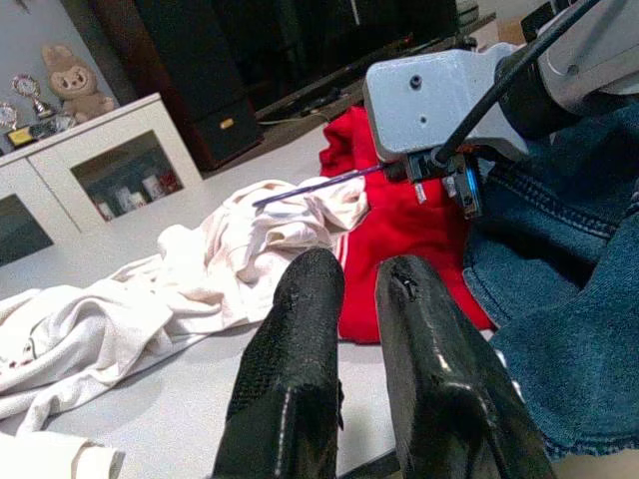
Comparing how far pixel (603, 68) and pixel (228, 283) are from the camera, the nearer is pixel (603, 68).
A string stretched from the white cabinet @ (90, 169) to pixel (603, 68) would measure 117.5 cm.
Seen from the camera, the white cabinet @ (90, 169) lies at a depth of 107.8 cm.
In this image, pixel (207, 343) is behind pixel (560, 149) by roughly 7.8 cm.
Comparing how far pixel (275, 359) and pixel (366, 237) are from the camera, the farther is pixel (366, 237).
